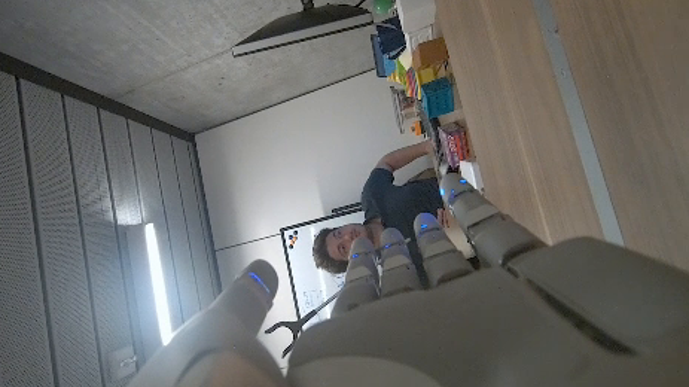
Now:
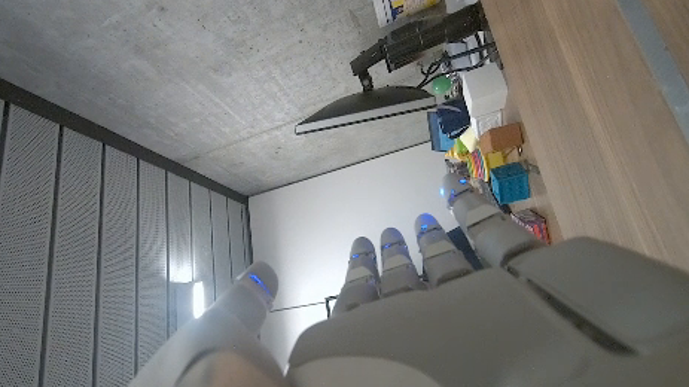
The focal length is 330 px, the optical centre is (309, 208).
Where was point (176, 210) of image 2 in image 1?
[115, 152]
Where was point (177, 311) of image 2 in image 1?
[130, 255]
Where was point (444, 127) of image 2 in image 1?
[383, 47]
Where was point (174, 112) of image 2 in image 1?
[97, 38]
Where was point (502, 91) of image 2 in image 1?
[430, 5]
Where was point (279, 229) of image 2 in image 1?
[229, 166]
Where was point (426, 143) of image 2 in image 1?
[372, 70]
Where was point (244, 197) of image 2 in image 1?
[190, 134]
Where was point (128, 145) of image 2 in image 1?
[48, 78]
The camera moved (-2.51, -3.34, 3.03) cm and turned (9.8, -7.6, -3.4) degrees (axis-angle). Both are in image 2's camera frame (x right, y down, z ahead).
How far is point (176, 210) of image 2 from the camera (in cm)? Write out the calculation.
Same point in image 1: (115, 152)
Lens distortion: small
Without the rotation = (115, 152) rotated by (-9.8, 7.6, 3.4) degrees = (174, 202)
Disparity in y = 202 − 210 = -8 px, too small to triangulate
Estimated depth ≈ 193.9 cm
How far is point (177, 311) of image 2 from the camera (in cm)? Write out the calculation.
Same point in image 1: (130, 255)
Lens distortion: small, but non-square pixels can throw off triangulation
Estimated depth ≈ 180.5 cm
